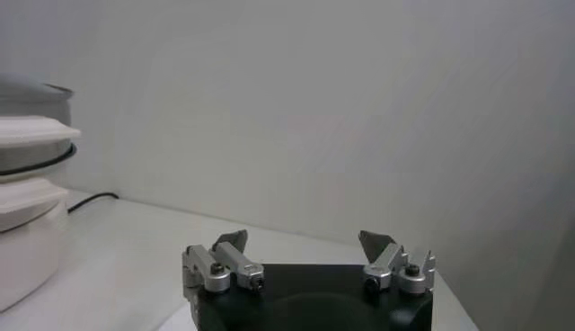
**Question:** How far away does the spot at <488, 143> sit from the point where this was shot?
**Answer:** roughly 488 millimeters

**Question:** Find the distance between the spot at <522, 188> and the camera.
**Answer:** roughly 495 millimeters

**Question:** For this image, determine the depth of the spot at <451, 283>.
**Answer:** roughly 551 millimeters

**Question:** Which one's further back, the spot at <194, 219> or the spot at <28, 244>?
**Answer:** the spot at <194, 219>

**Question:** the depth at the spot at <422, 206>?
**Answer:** roughly 528 millimeters

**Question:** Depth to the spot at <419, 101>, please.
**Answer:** roughly 491 millimeters

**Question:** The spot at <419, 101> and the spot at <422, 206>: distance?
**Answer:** roughly 186 millimeters

